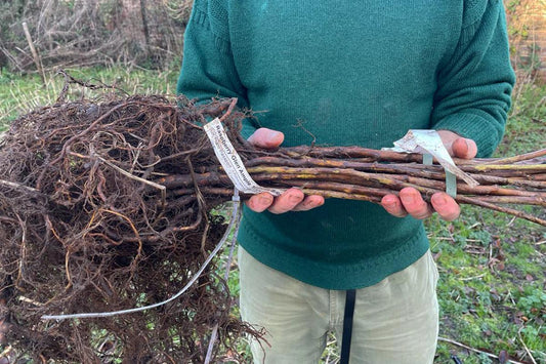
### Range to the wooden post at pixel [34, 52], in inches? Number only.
163.7

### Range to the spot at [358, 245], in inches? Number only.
51.9

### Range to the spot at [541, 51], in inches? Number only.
162.0

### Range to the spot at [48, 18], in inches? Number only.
202.4

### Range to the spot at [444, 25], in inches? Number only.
48.8

